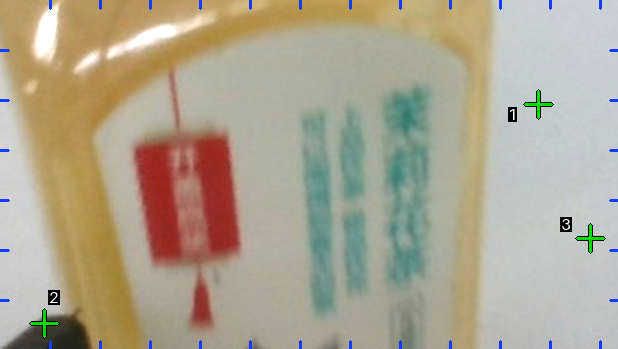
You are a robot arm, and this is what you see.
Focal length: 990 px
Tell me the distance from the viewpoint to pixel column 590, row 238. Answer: Approx. 266 mm
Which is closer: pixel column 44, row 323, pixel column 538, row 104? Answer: Pixel column 44, row 323
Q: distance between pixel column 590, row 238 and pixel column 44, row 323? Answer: Approx. 183 mm
